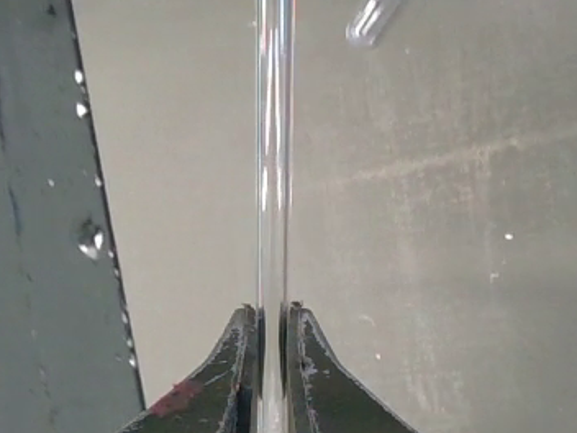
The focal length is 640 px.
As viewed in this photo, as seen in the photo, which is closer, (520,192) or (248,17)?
(520,192)

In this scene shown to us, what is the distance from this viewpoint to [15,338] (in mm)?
360

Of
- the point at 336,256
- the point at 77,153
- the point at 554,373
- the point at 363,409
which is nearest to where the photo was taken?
the point at 363,409

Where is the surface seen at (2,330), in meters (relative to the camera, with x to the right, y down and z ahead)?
(-0.163, 0.065, 0.364)

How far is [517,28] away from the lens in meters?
0.236

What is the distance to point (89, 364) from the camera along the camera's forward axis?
13.31 inches

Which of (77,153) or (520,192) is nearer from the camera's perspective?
(520,192)

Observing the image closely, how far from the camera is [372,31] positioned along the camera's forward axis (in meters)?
0.261

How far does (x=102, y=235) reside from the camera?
0.331m

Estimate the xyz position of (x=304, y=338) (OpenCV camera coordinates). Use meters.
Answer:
(0.003, 0.023, 0.119)

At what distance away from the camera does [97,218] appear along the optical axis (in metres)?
0.332

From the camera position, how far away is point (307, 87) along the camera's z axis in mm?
276

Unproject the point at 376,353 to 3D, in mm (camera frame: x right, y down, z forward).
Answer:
(37, 58, 268)

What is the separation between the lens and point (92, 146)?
33.1 centimetres

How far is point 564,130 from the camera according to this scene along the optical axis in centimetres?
23.1

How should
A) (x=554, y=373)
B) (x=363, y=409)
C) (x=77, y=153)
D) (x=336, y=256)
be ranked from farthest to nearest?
1. (x=77, y=153)
2. (x=336, y=256)
3. (x=554, y=373)
4. (x=363, y=409)

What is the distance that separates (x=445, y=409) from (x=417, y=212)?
8.0 cm

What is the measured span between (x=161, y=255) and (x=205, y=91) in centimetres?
8.2

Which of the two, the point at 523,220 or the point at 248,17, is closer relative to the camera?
the point at 523,220

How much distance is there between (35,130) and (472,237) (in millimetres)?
236

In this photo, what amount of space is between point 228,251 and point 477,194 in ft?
0.380

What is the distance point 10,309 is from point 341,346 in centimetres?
19.9

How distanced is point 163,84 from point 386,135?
115mm
